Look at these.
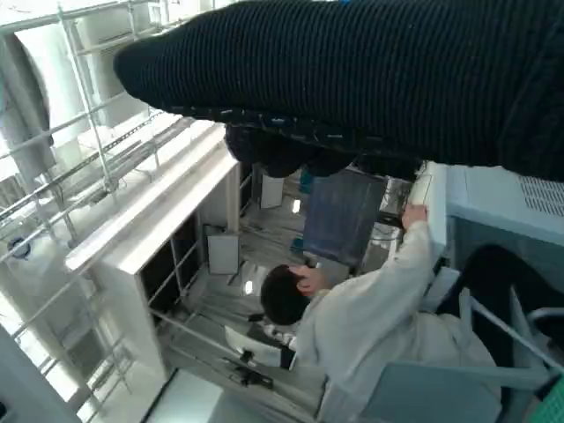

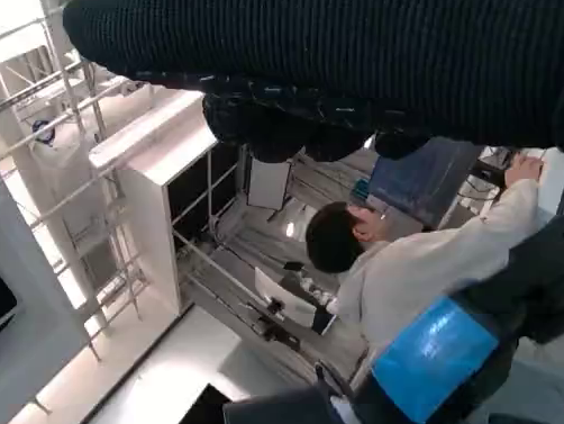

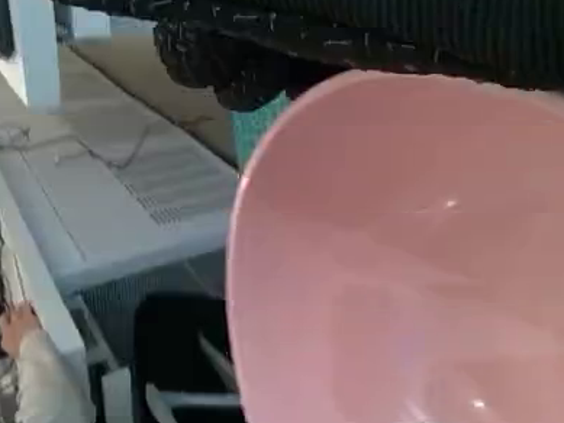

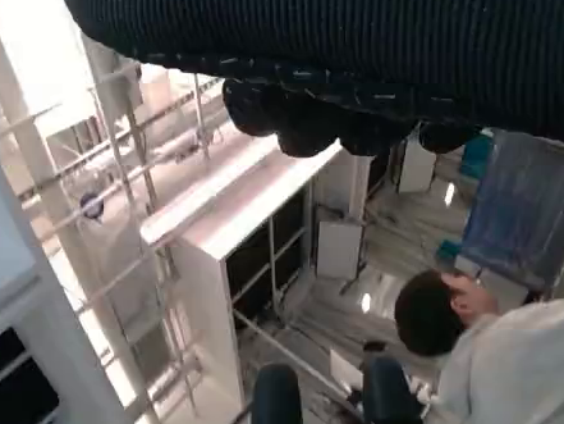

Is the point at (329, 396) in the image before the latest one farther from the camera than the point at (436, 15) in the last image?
Yes.
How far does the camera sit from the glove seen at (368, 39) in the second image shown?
0.06 m.
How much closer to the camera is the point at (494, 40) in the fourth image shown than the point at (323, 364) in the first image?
1.05 m.
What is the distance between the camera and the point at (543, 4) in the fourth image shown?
0.06 m.
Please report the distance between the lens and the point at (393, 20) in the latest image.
0.07 m.
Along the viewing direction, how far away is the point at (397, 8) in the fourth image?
0.06 m.
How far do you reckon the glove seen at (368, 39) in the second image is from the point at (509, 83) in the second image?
0.02 m.
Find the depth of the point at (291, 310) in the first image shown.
1.22 m.
